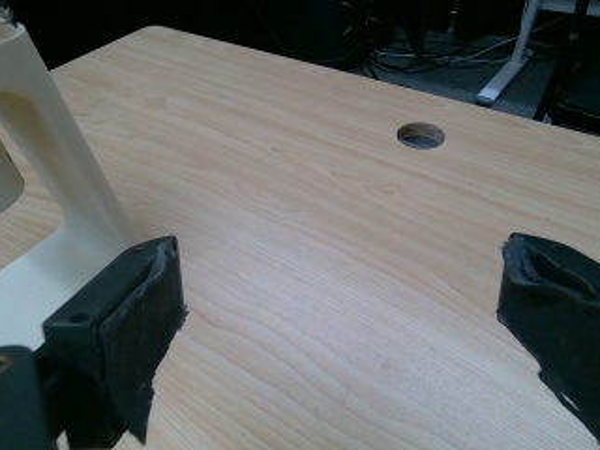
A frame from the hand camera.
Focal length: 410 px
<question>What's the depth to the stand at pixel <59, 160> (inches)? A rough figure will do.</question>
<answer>10</answer>
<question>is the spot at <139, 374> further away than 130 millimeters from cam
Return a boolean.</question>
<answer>false</answer>
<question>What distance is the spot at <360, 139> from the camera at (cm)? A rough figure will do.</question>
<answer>43</answer>
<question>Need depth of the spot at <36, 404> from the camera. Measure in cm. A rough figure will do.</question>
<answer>5</answer>
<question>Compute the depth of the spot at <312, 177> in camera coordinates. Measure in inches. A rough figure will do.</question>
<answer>16</answer>
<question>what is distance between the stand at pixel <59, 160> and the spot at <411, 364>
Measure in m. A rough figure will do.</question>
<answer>0.26</answer>
